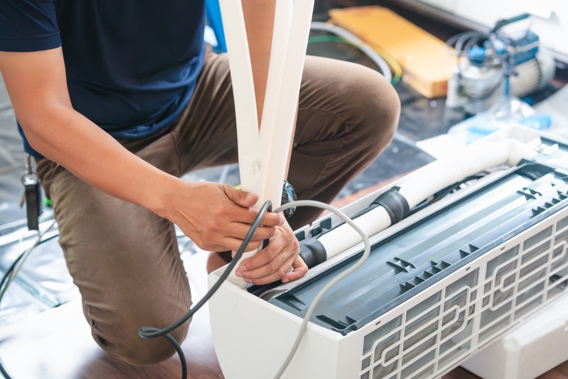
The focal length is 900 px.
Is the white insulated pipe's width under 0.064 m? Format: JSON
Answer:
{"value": true}
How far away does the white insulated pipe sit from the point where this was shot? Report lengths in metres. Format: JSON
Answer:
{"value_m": 1.49}
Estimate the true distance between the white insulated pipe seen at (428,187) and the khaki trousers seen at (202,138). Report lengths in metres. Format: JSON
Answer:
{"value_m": 0.44}
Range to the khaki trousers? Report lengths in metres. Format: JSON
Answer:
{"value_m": 1.66}
